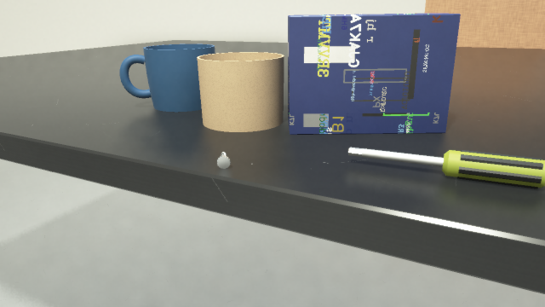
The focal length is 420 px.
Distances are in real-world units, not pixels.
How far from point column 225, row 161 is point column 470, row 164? approx. 0.17 m
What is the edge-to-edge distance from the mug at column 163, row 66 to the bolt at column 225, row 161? approx. 0.18 m
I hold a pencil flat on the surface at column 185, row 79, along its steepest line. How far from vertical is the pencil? approx. 3°
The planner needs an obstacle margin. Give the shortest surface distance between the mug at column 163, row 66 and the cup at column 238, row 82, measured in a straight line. approx. 0.03 m
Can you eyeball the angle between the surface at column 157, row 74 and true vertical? approx. 3°
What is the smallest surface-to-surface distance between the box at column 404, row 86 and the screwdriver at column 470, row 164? approx. 0.07 m
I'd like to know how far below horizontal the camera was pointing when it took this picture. approx. 19°
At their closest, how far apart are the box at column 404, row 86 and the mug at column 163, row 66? approx. 0.10 m
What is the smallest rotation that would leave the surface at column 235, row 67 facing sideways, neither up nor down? approx. 1°
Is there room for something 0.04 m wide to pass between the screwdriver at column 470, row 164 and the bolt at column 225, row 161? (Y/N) Y
